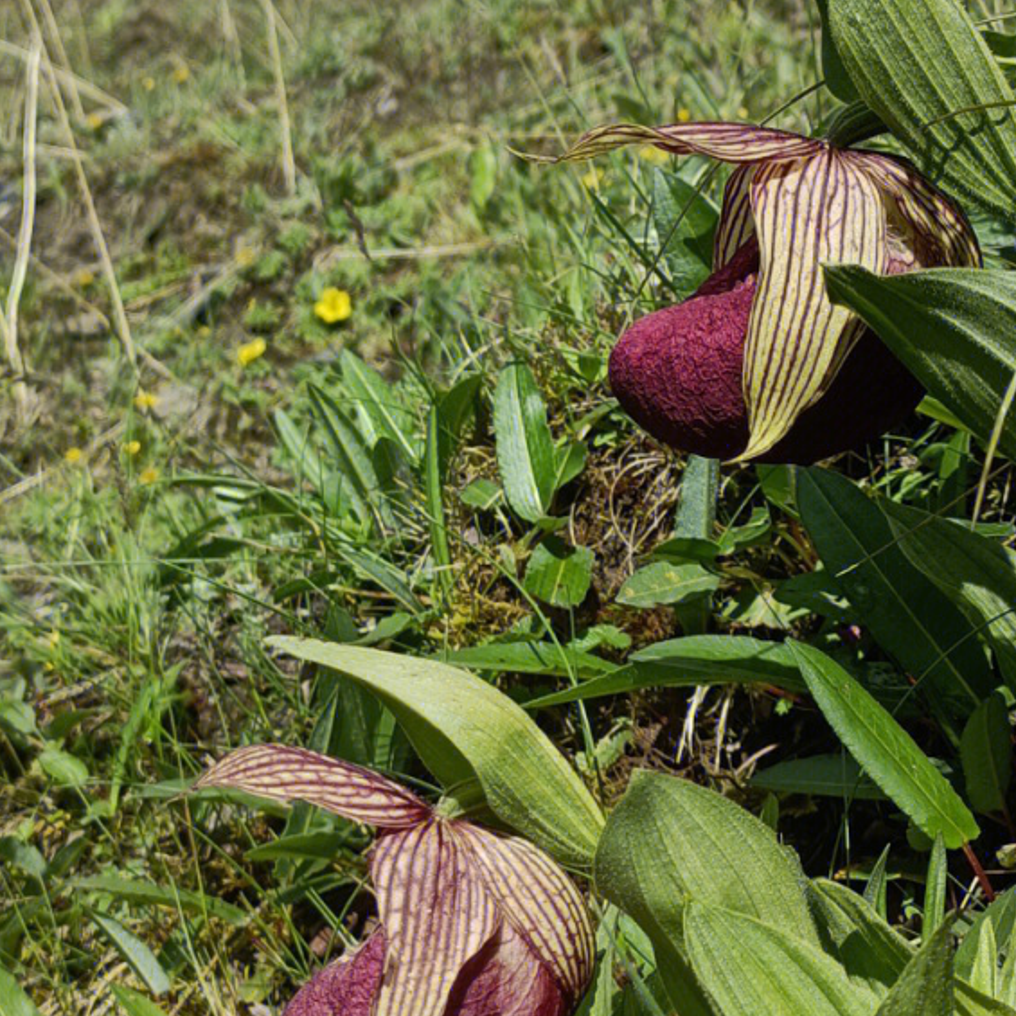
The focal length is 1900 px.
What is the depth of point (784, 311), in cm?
33.4
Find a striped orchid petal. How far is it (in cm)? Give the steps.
Position in the image: (799, 281)
Edge pixels: (759, 455), (835, 150)
Span in the image = √((835 − 759)² + (455 − 150)²) = 314 px
Physical span ≈ 5.6 cm
Distance = focal length × physical span ÷ span in the image = 1900 × 5.6 ÷ 314 = 33.9 cm
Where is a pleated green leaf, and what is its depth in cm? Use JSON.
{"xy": [880, 9], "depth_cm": 34.5}
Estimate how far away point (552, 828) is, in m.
0.35
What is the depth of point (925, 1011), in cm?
29.5
